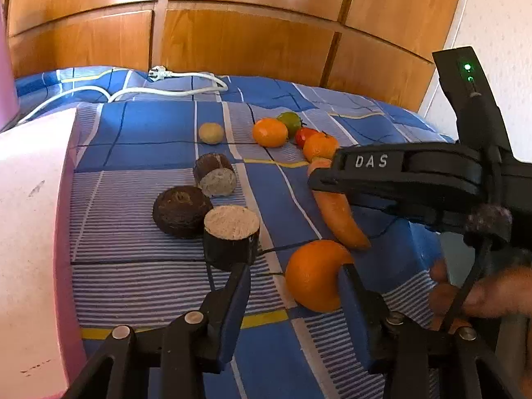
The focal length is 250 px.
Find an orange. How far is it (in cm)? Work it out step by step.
Pixel: (314, 266)
Edge pixels: (307, 307), (327, 240)
Size in the image = sqrt((327 - 307)^2 + (307 - 240)^2) = 70 px
Actual size ≈ 3.8 cm
Distance = focal length * actual size / size in the image = 250 * 3.8 / 70 = 13.6 cm
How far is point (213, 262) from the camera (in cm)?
14.3
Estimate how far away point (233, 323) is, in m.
0.080
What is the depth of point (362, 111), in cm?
46.8
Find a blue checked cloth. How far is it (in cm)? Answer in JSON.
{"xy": [294, 388], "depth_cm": 9.8}
